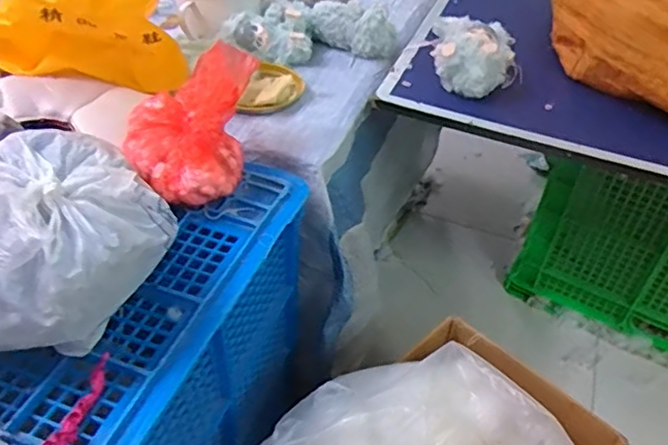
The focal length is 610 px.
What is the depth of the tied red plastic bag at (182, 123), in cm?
73.7
